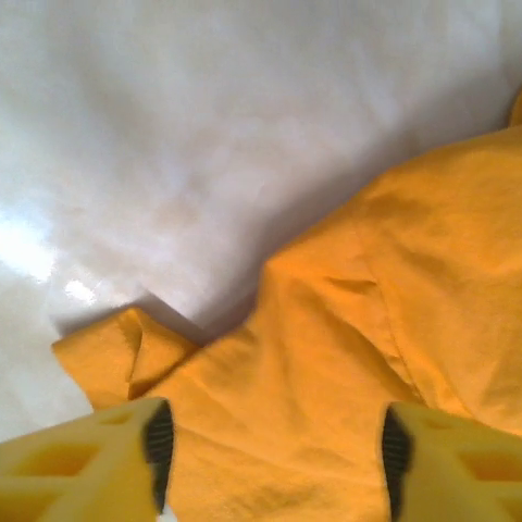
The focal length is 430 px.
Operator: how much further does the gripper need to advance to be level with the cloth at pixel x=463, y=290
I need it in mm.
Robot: ~62 millimetres
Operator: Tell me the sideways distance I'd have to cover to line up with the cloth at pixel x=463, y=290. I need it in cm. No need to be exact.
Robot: 7 centimetres right
